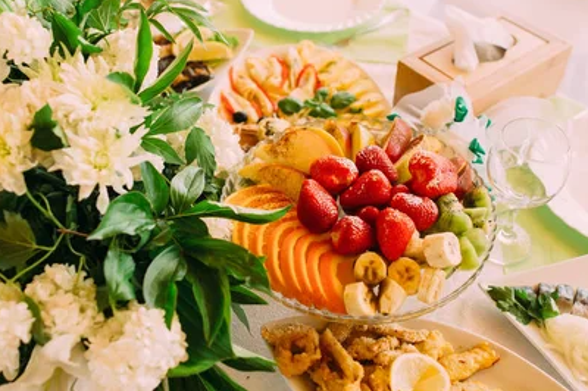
Any idea how far the wooden box at 491,77 is from the spot at 388,256?
a) 40 cm b) 24 cm
a) 40 cm
I'd like the distance from the camera to the spot at 388,256.
a) 66 cm b) 98 cm
b) 98 cm
what depth is the wooden box at
a) 87 cm b) 125 cm c) 60 cm d) 42 cm
b) 125 cm
